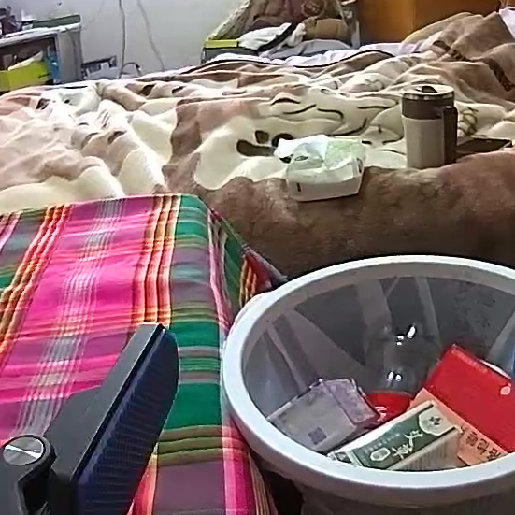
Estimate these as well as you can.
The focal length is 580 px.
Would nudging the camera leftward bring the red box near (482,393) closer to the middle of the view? no
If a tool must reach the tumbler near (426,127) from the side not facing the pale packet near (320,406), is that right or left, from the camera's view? right
